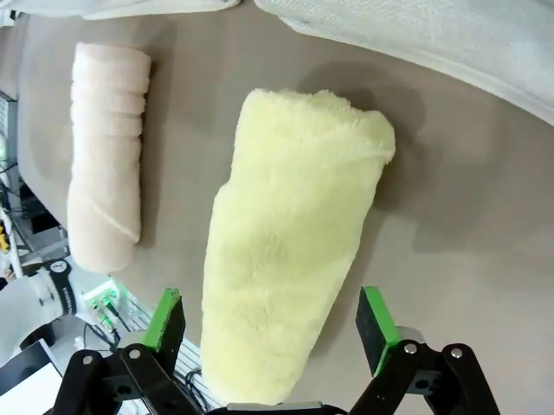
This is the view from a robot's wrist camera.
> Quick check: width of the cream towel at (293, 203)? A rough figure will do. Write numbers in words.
Seventy-five millimetres.
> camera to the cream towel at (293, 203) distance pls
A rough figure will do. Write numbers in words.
One hundred thirty-four millimetres.
